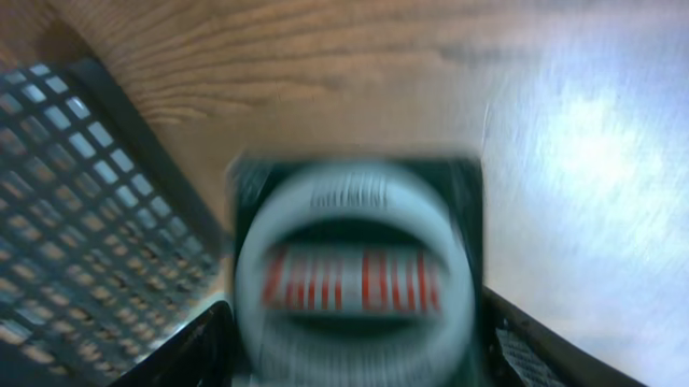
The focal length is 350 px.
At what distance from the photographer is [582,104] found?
5.77 inches

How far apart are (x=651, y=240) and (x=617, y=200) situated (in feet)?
0.089

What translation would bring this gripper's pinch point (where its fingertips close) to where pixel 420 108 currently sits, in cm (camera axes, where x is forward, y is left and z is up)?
(9.9, -4.4, 8.1)

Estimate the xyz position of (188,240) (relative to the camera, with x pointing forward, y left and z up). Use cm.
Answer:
(48.1, 21.1, -6.7)

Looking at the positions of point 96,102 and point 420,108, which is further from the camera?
point 96,102

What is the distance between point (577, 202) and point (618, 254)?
3.8cm

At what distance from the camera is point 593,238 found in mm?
184

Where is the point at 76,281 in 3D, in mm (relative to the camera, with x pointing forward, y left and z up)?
(374, 286, -97)

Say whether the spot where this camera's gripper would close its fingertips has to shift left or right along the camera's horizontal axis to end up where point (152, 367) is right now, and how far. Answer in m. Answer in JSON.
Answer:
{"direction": "left", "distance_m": 0.033}

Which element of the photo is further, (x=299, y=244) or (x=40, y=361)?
(x=40, y=361)

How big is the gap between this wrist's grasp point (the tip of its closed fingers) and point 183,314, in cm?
46.3

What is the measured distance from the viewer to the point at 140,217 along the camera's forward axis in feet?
1.400

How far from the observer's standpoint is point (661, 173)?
0.147m

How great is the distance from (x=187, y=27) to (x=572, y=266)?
1.020 ft

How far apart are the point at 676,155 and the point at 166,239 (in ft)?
1.599

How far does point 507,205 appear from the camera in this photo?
203mm

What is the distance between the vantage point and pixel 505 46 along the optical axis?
14.9cm

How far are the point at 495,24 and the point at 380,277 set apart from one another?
0.413 feet

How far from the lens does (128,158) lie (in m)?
0.414

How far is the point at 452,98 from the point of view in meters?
0.179

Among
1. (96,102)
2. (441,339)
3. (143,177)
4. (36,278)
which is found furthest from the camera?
(143,177)

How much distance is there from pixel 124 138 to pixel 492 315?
451 mm

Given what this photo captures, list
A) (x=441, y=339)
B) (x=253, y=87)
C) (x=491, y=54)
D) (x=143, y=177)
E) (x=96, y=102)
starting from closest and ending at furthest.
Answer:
(x=441, y=339) → (x=491, y=54) → (x=253, y=87) → (x=96, y=102) → (x=143, y=177)

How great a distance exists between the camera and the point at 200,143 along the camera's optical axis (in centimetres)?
38.2

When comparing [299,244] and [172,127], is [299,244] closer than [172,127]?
Yes

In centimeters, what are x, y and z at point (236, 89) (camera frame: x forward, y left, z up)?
(28.1, 8.5, 8.2)

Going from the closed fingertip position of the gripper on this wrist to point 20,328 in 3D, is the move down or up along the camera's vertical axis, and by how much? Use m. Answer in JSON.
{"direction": "down", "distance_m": 0.099}
